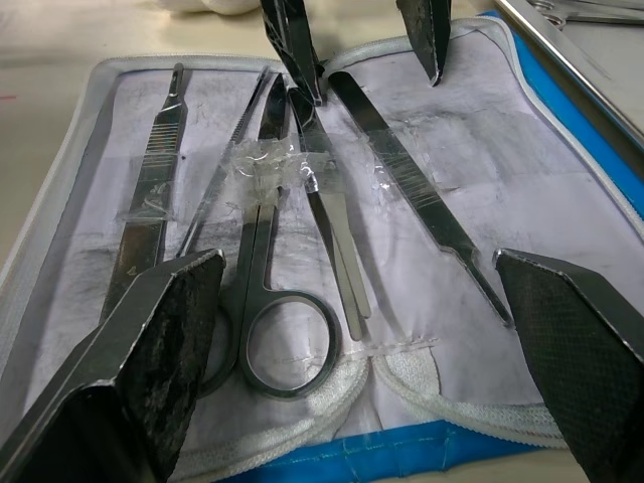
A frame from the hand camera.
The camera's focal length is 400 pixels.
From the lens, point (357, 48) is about 0.159 m away.
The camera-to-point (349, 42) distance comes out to 0.175 m.
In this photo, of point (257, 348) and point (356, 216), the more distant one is point (356, 216).
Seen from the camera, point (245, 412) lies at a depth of 0.082 m.
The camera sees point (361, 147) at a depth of 0.128 m.
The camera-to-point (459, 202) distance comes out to 0.113 m.
